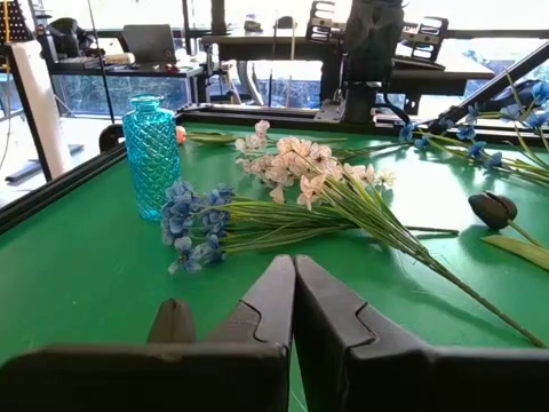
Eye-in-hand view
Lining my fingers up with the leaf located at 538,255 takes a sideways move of 25.2 centimetres right.
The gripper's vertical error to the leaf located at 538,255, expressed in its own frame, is 10.3 centimetres down.
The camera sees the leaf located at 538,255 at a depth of 34.4 centimetres.
